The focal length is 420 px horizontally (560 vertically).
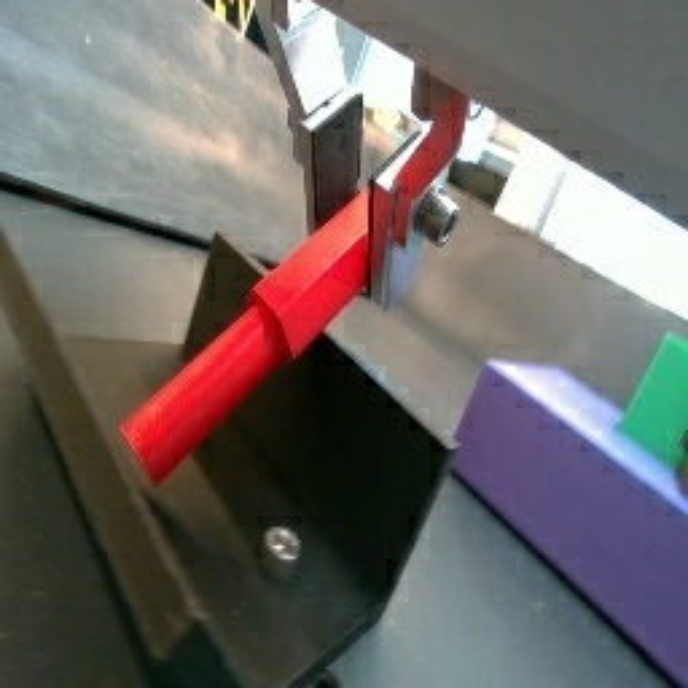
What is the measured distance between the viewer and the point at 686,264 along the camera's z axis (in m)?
0.59

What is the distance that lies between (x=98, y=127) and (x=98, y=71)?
37mm

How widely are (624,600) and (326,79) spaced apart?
0.21m

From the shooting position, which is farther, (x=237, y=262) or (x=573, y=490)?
(x=573, y=490)

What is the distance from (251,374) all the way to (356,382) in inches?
1.28

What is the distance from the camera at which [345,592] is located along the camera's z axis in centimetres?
12.0

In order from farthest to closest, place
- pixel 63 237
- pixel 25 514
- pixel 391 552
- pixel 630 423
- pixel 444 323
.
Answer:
pixel 444 323, pixel 630 423, pixel 63 237, pixel 391 552, pixel 25 514

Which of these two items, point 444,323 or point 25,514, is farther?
point 444,323

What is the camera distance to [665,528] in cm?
18.1

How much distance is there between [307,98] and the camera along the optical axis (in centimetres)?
12.8

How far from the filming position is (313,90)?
129 millimetres

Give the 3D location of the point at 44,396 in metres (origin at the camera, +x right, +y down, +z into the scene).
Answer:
(-0.055, 0.007, 0.078)

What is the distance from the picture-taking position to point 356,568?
0.13 m

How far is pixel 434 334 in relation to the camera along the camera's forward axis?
0.56 metres

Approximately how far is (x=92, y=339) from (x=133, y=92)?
232mm

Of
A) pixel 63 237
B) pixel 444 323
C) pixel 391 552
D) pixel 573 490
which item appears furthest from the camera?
pixel 444 323

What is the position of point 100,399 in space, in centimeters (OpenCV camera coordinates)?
(-7.5, 1.3, 13.2)

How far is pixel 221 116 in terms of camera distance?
398 millimetres

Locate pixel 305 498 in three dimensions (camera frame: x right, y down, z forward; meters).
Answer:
(-0.011, 0.039, 0.141)

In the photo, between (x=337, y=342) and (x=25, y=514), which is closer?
(x=25, y=514)

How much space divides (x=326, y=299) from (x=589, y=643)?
15.8 cm

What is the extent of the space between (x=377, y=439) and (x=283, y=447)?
0.04 metres

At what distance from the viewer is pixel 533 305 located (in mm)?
502
